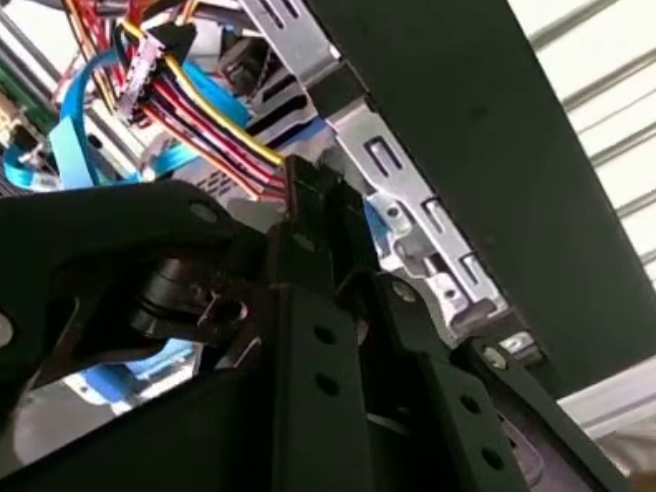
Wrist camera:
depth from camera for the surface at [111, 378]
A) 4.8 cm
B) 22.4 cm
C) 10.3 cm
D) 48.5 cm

B) 22.4 cm

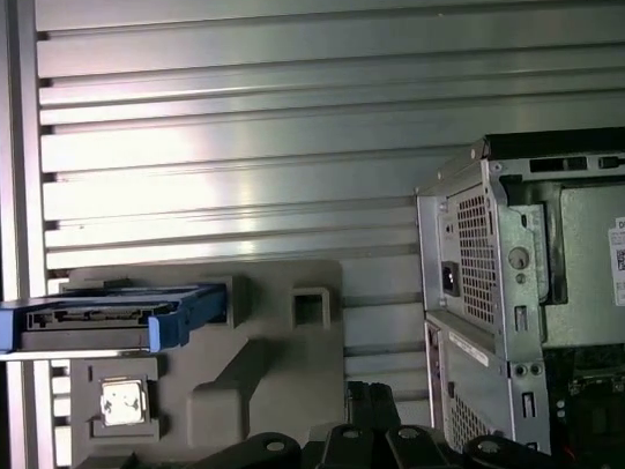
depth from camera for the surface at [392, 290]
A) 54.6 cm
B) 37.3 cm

B) 37.3 cm

